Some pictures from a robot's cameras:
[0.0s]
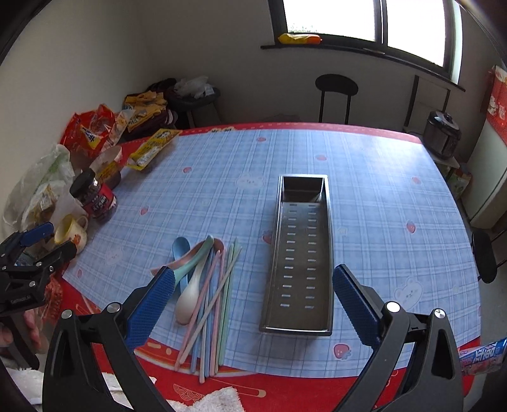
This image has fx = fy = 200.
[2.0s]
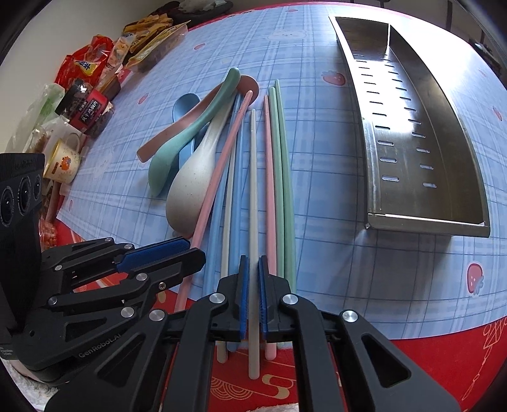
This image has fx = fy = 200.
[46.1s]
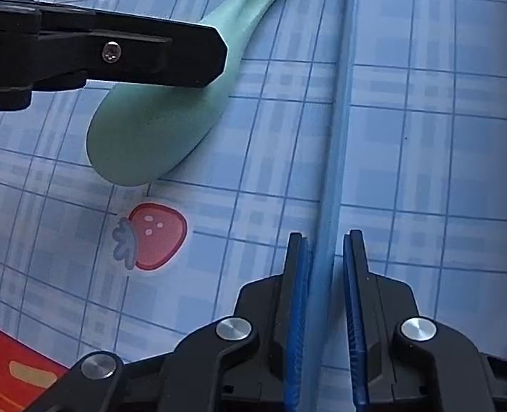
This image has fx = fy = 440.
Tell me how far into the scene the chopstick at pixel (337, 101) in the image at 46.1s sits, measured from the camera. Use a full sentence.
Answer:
The estimated depth of the chopstick at pixel (337, 101) in the image at 46.1s from the camera is 14.3 cm.
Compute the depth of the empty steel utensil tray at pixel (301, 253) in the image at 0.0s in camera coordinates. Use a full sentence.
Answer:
The picture puts the empty steel utensil tray at pixel (301, 253) in the image at 0.0s at a depth of 31.7 cm.
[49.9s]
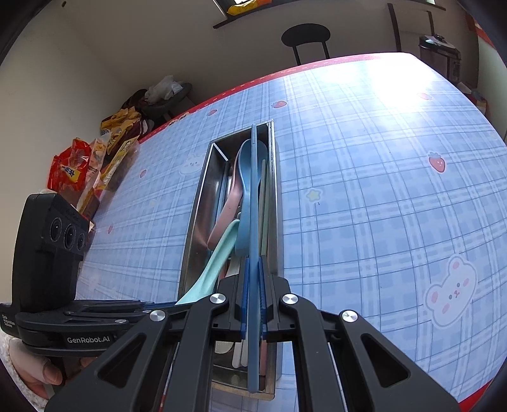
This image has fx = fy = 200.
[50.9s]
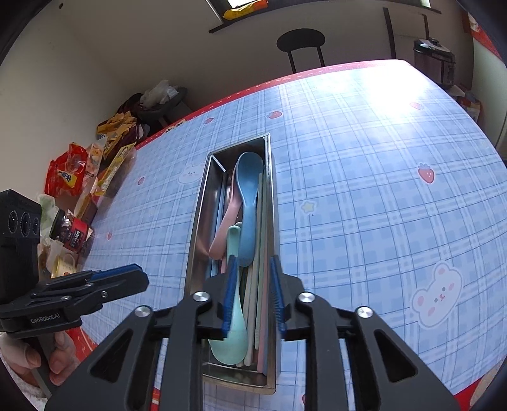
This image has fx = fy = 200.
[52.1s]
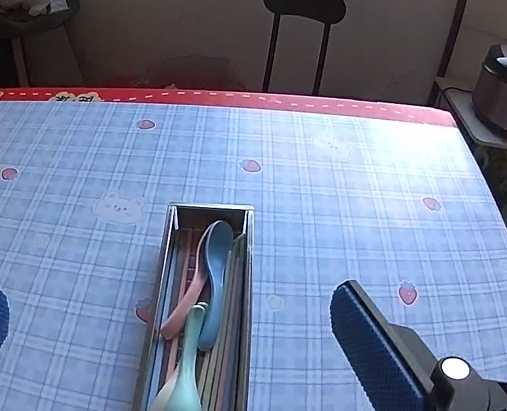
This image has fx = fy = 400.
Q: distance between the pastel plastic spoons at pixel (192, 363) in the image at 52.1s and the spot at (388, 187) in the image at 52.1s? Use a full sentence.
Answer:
Measured point to point, the pastel plastic spoons at pixel (192, 363) in the image at 52.1s and the spot at (388, 187) in the image at 52.1s are 36.1 cm apart.
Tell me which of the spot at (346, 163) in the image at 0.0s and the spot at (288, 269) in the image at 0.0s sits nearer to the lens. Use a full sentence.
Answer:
Of the spot at (346, 163) in the image at 0.0s and the spot at (288, 269) in the image at 0.0s, nearest the camera position is the spot at (288, 269) in the image at 0.0s.
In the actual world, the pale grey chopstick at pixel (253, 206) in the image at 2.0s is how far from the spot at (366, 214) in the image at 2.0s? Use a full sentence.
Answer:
The estimated distance from the spot at (366, 214) in the image at 2.0s to the pale grey chopstick at pixel (253, 206) in the image at 2.0s is 8.2 cm.
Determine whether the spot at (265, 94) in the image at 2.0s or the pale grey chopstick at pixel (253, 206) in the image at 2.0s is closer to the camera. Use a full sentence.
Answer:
Of the two, the spot at (265, 94) in the image at 2.0s and the pale grey chopstick at pixel (253, 206) in the image at 2.0s, the one nearest the camera is the pale grey chopstick at pixel (253, 206) in the image at 2.0s.
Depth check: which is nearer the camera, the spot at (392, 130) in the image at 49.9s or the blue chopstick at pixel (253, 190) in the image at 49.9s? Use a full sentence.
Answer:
In the comparison between the spot at (392, 130) in the image at 49.9s and the blue chopstick at pixel (253, 190) in the image at 49.9s, the closer to the camera is the blue chopstick at pixel (253, 190) in the image at 49.9s.
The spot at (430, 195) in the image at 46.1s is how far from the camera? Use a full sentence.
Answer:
In camera coordinates, the spot at (430, 195) in the image at 46.1s has a depth of 12.8 cm.
